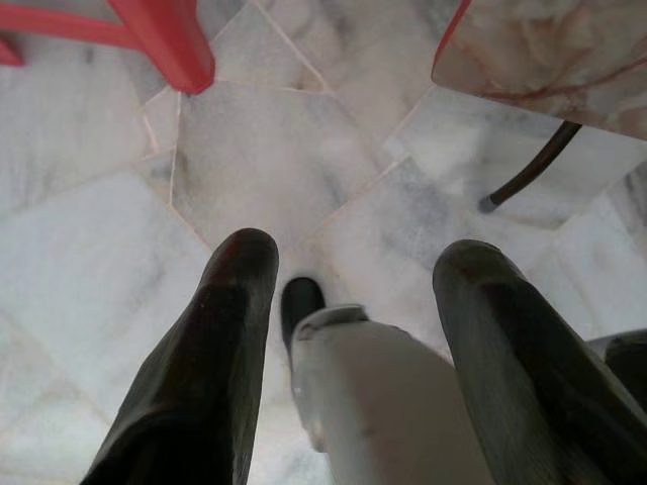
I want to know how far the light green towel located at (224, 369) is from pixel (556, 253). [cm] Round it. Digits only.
No light green towel visible
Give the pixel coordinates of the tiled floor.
(253, 163)
